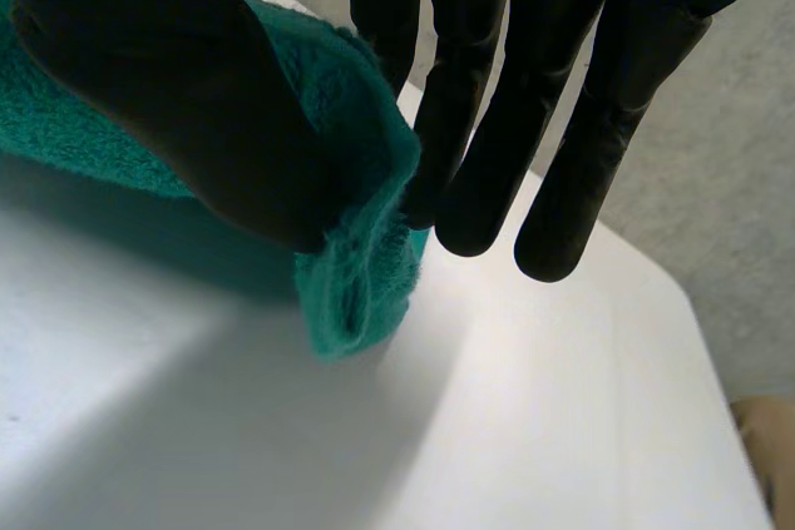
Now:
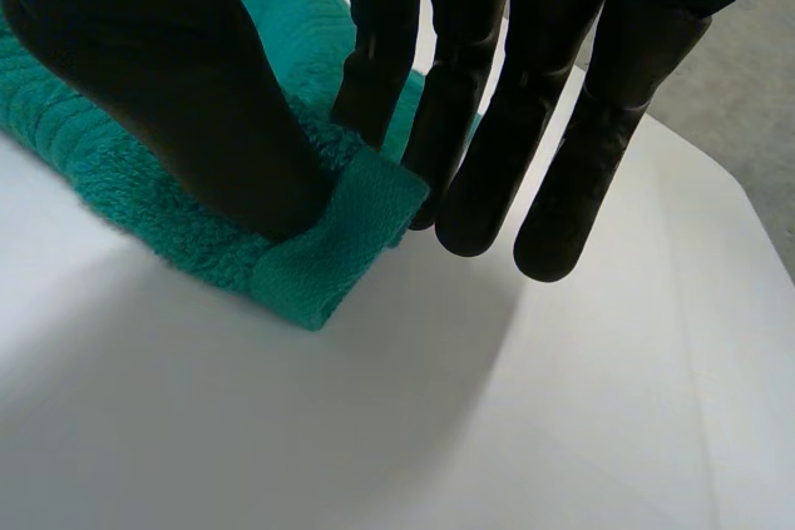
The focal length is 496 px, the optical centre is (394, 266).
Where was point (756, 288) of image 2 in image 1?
[690, 413]
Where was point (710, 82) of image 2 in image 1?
[660, 205]
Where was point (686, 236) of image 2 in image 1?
[632, 367]
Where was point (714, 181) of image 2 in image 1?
[662, 297]
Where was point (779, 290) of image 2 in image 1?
[710, 411]
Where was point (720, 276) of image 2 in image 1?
[659, 405]
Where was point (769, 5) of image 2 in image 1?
[705, 149]
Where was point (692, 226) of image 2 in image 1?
[638, 354]
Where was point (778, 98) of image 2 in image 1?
[716, 223]
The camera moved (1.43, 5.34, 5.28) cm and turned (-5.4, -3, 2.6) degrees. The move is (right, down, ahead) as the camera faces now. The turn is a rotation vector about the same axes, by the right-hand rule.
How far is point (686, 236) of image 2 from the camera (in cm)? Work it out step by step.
Match in image 1: (632, 367)
Lens distortion: small
Without the rotation = (632, 367) rotated by (5.4, 3, -2.6) degrees = (665, 310)
Parallax in y = 310 − 236 = 74 px
Pixels from centre = 310 − 266 = 44 px
Depth = (focal length × move down − pixels from centre × move ahead) / parallax = (496 × 5.34 − 44 × 5.28) / 74 = (2648.64 − 232.32) / 74 = 2416.32 / 74 = 32.7 cm
